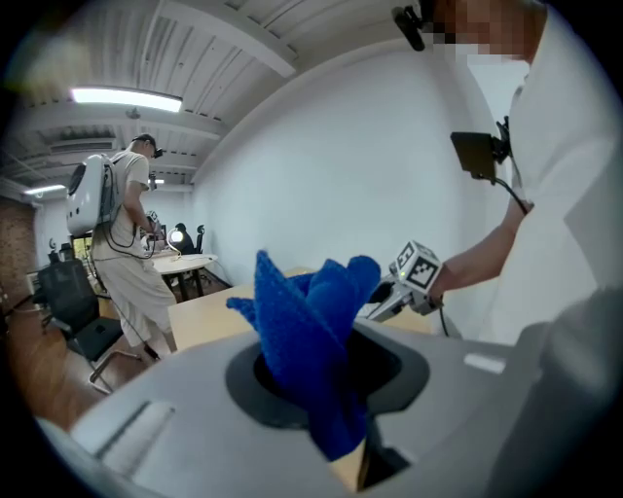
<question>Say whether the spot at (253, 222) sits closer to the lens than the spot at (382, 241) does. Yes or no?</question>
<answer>No.</answer>
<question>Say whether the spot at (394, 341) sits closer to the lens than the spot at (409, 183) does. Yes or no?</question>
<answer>Yes.</answer>
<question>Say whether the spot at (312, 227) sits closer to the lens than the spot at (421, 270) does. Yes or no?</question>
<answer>No.</answer>
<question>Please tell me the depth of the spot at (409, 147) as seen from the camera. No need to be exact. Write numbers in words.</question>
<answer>Sixty-eight centimetres.</answer>
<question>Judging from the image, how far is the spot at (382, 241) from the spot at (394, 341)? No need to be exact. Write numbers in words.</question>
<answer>Eighty-nine centimetres.</answer>
